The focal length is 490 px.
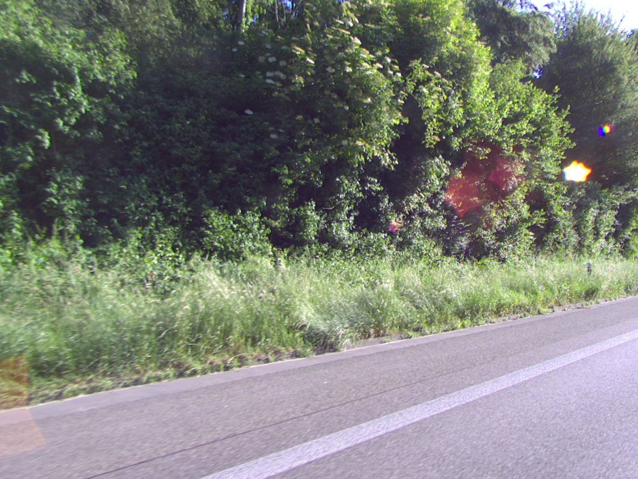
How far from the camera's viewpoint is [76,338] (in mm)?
5958

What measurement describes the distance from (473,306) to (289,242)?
5139 mm

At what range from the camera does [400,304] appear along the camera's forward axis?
9.67 m

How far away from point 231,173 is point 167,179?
1.58 metres

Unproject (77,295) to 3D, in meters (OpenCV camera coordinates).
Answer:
(-3.70, 0.82, 7.38)

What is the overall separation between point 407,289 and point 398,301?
1.13m

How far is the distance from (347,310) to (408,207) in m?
8.36

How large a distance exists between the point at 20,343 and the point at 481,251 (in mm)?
17966

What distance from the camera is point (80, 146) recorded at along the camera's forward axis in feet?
34.4

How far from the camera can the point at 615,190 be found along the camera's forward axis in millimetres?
35489

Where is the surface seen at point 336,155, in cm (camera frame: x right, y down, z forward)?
(49, -219, 1335)

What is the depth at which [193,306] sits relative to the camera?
6948 millimetres

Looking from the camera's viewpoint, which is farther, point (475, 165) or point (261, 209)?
point (475, 165)

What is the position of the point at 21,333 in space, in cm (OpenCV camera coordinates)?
(-320, 97, 516)

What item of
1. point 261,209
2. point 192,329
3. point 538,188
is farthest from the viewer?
point 538,188

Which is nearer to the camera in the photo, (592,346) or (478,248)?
(592,346)

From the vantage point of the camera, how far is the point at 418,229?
1740 cm

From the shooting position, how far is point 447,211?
1817cm

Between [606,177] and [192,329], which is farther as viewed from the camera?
[606,177]

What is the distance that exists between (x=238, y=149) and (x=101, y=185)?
327cm

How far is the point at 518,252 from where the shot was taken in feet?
73.4

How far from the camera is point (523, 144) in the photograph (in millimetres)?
22829

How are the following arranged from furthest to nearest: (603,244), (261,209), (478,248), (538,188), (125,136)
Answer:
(603,244) → (538,188) → (478,248) → (261,209) → (125,136)
